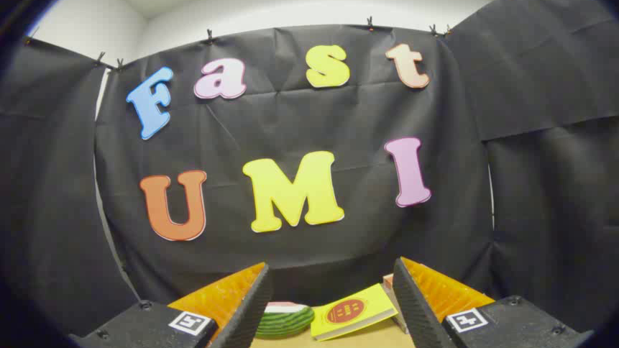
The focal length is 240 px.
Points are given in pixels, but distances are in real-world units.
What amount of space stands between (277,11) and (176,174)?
1.154 metres

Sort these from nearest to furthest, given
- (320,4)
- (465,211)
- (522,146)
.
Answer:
(522,146), (465,211), (320,4)

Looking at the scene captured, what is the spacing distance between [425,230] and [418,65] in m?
0.912

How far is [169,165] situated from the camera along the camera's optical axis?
907mm

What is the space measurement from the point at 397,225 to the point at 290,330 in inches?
23.66

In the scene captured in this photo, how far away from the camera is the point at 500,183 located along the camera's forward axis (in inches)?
32.00

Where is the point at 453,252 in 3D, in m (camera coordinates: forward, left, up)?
(0.854, -0.633, -0.405)

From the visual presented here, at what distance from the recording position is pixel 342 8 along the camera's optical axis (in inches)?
41.29

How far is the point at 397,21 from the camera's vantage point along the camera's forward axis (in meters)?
1.033

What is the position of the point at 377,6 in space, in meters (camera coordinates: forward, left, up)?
(1.053, -0.389, 1.192)

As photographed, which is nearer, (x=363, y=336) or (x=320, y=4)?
(x=363, y=336)

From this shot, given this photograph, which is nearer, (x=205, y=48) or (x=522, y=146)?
(x=522, y=146)

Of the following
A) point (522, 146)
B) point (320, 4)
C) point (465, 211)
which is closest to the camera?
point (522, 146)

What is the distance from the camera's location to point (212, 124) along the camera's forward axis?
92.4 cm

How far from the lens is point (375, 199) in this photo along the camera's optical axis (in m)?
0.881

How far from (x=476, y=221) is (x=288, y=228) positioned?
0.843 meters

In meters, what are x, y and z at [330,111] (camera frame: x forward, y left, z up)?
(0.934, -0.082, 0.297)

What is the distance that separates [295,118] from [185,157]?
1.652ft

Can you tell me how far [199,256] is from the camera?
0.860 metres

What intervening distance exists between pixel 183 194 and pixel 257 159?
367 mm

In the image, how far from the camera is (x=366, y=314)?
0.546 meters

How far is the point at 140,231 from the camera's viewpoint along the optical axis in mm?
872

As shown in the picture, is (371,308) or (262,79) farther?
(262,79)
